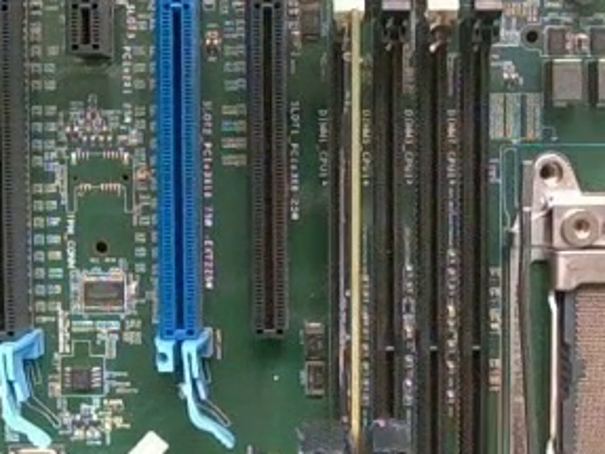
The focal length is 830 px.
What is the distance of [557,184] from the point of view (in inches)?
7.76

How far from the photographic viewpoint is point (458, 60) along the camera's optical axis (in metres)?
0.192

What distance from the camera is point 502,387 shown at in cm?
20.2

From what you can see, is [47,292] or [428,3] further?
[47,292]

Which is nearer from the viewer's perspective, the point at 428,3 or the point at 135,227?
the point at 428,3

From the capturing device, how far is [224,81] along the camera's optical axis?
0.195 m

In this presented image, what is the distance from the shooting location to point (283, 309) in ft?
0.641

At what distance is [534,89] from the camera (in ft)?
0.643

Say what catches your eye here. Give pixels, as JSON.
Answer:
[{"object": "ram", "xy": [355, 224]}]

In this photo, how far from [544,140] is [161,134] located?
0.297ft

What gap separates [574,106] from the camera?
0.196 m

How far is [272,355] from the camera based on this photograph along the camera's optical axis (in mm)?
201

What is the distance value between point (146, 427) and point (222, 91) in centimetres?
8.2

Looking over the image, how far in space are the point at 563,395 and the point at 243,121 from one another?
0.100 meters

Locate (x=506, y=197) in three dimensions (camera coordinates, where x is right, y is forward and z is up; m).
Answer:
(0.049, 0.198, 0.007)

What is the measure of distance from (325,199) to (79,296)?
0.207 feet

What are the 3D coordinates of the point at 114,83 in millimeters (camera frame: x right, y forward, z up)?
(-44, 195, 34)
